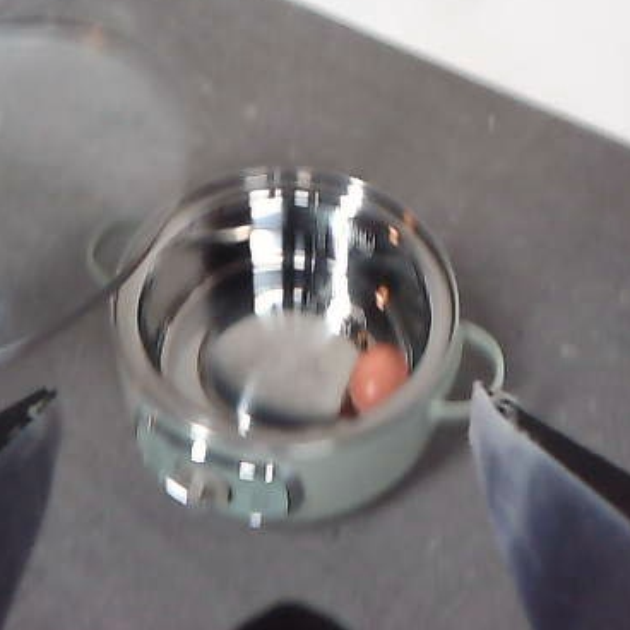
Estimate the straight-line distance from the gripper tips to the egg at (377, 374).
about 42.2 centimeters
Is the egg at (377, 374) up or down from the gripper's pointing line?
down
